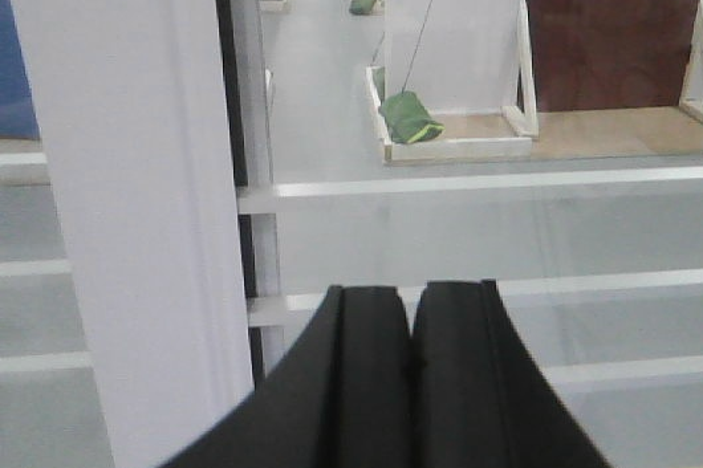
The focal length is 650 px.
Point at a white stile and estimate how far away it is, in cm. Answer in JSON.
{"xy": [134, 206], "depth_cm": 30.2}
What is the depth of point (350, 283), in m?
0.353
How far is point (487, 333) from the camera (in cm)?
9.7
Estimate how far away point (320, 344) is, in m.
0.096
